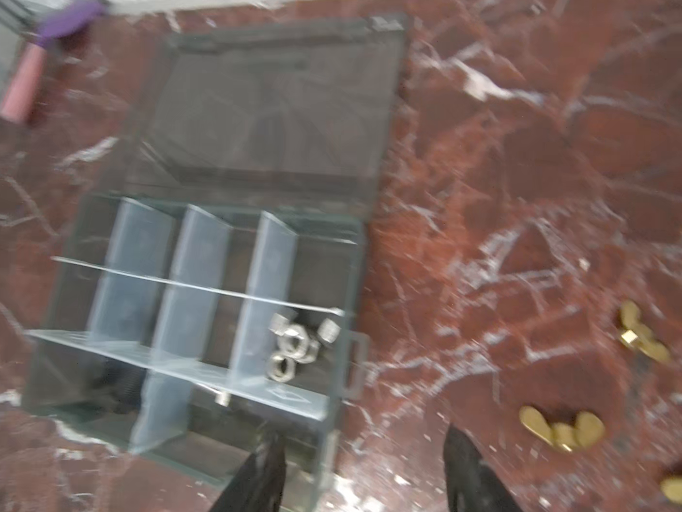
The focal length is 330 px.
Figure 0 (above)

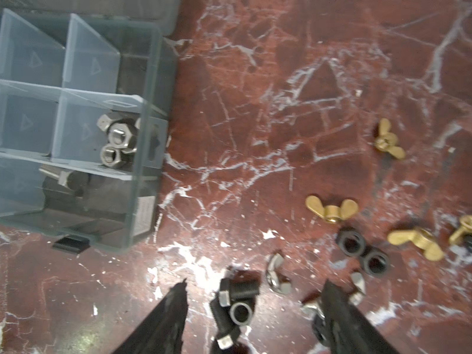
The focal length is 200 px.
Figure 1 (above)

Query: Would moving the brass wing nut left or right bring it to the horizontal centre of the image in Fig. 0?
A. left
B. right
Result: A
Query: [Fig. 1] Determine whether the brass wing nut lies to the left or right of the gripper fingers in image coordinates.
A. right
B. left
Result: A
